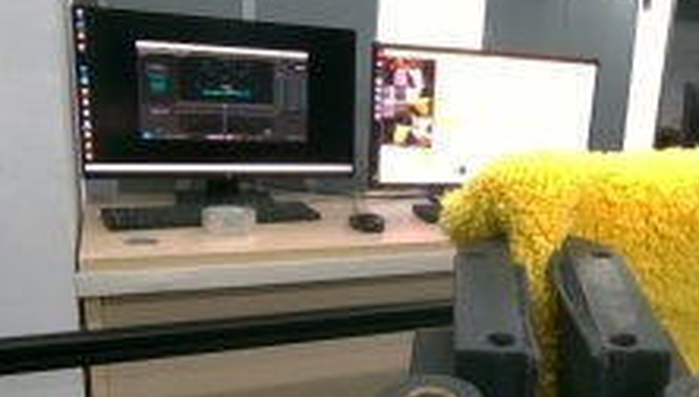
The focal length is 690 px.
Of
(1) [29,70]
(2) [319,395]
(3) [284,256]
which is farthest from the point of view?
(2) [319,395]

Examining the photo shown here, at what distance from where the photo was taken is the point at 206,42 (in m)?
1.608

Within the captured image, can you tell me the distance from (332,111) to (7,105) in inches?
29.70

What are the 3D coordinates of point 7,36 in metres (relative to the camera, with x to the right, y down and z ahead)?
(-0.489, -0.232, 1.111)

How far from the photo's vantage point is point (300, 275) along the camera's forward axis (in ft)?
4.233

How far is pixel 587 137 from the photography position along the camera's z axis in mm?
1801

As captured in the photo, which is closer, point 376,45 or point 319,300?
point 319,300

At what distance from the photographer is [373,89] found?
170.4 centimetres

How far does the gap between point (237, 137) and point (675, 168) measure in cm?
156.0

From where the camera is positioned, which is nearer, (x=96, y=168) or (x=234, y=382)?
(x=234, y=382)

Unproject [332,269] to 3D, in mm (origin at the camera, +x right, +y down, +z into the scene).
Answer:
(-29, 135, 1308)

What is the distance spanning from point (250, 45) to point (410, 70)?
14.89 inches

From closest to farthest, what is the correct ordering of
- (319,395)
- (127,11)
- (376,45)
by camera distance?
(319,395) < (127,11) < (376,45)

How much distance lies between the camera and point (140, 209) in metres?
1.480

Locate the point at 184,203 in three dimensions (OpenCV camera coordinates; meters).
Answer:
(-0.368, 0.015, 1.645)

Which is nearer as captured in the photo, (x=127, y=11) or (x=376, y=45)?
(x=127, y=11)

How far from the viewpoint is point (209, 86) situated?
1.622 metres

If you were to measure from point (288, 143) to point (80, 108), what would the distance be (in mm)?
438

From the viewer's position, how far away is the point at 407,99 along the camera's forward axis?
5.637 feet

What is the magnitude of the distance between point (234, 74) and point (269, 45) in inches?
4.06

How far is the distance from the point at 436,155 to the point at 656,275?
163.8 centimetres

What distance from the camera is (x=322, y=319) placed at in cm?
100.3

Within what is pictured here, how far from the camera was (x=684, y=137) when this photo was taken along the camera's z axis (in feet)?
7.514
